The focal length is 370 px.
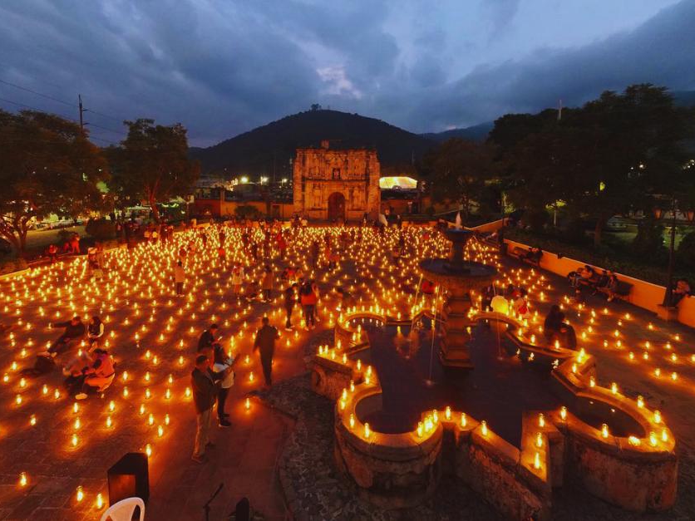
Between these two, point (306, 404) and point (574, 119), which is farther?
point (574, 119)

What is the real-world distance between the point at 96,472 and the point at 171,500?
1.46 meters

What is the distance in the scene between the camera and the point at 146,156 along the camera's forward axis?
1451 inches

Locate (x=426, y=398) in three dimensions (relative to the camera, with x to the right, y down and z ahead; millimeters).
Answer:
(1495, 2618, 7088)

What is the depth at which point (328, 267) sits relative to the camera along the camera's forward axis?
20521 mm

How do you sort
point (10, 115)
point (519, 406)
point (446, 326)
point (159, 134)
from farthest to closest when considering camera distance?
point (159, 134) > point (10, 115) > point (446, 326) > point (519, 406)

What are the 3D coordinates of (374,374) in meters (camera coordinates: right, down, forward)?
(0.50, 2.14, 6.98)

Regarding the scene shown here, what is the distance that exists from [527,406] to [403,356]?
282 centimetres

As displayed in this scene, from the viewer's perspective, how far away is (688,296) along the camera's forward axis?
41.5ft

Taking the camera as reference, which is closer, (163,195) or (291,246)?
(291,246)

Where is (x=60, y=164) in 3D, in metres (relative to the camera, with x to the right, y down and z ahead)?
(-15.35, -5.10, 19.22)

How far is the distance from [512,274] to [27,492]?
20.4m

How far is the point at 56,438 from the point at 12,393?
2.50 metres

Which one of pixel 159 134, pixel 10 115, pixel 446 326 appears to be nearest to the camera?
pixel 446 326

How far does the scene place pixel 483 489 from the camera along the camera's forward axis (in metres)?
5.32

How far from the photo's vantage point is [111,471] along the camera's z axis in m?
4.69

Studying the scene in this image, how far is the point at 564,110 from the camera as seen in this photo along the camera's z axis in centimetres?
3626

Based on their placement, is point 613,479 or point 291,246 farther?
point 291,246

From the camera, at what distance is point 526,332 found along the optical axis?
1011cm

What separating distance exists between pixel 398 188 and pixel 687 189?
49539 millimetres

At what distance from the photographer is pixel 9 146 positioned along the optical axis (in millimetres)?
17189

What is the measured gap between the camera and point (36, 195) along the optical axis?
1916 centimetres

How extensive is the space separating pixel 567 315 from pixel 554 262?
342 inches
